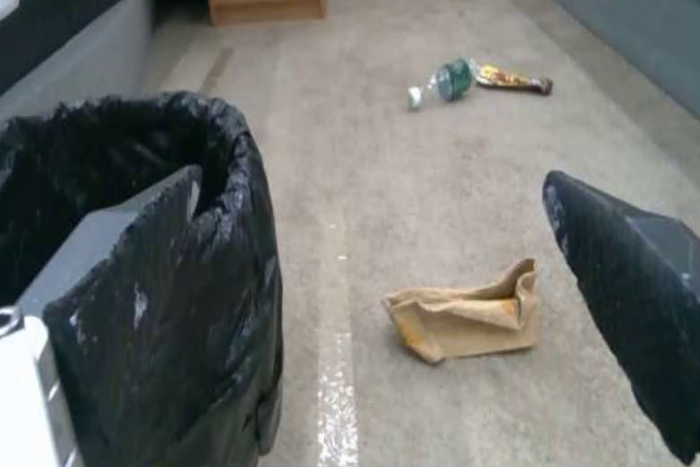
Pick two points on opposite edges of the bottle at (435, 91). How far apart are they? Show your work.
True size ≈ 16.2 cm
Endpoints: (410, 109), (474, 66)
Size in pixels = √((474 - 410)² + (109 - 66)²) = 77 px
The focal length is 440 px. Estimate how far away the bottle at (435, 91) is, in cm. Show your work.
Depth = focal length × true size / size in pixels = 440 × 16.2 / 77 = 92.6 cm
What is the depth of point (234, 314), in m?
0.276
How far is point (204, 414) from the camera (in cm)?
26.9
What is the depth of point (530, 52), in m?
1.182
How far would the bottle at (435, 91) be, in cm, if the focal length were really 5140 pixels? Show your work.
Depth = focal length × true size / size in pixels = 5140 × 16.2 / 77 = 1081.4 cm
